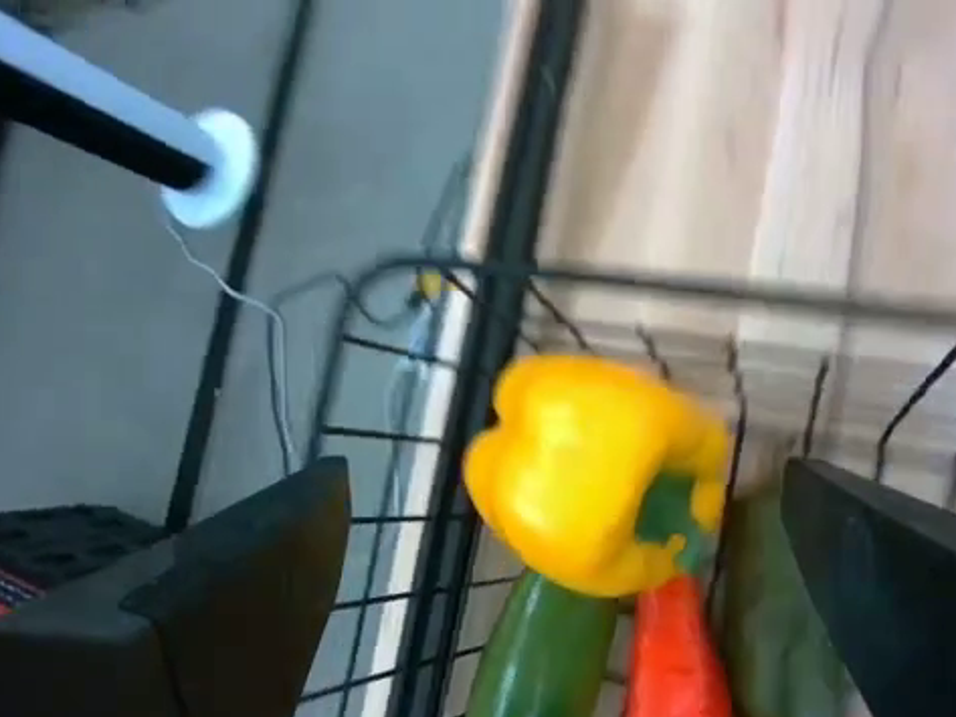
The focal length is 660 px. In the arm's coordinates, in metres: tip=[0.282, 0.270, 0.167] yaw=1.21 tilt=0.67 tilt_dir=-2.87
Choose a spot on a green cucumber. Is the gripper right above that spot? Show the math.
Green cucumber: pixel (538, 679)
Going straight down, the gripper lands at: (690, 484)
Error right in the image ≈ -0.066 m
Error up in the image ≈ -0.072 m
Image right, in the arm's axes = (cos(yaw), sin(yaw)) = (cos(1.21), sin(1.21)) = (0.353, 0.936)
Image up, in the arm's axes = (-sin(yaw), cos(yaw)) = (-0.936, 0.353)
Move = error right · image right + error up · image up = -0.066 · (0.353, 0.936) + (-0.072) · (-0.936, 0.353) = (0.044, -0.087) m
Goal = tip + move = (0.282, 0.270) + (0.044, -0.087) = (0.326, 0.183) m
Distance to move = √(0.044² + (-0.087)²) = 0.097 m
Lined up (within 0.02 m)? 0.097 ≥ 0.02, so no
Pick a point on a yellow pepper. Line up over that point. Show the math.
Yellow pepper: pixel (601, 431)
Going straight down, the gripper lands at: (690, 484)
Error right in the image ≈ -0.021 m
Error up in the image ≈ 0.016 m
Image right, in the arm's axes = (cos(yaw), sin(yaw)) = (cos(1.21), sin(1.21)) = (0.353, 0.936)
Image up, in the arm's axes = (-sin(yaw), cos(yaw)) = (-0.936, 0.353)
Move = error right · image right + error up · image up = -0.021 · (0.353, 0.936) + 0.016 · (-0.936, 0.353) = (-0.022, -0.014) m
Goal = tip + move = (0.282, 0.270) + (-0.022, -0.014) = (0.260, 0.256) m
Distance to move = √((-0.022)² + (-0.014)²) = 0.026 m
Already lined up (within 0.02 m)? 0.026 ≥ 0.02, so no
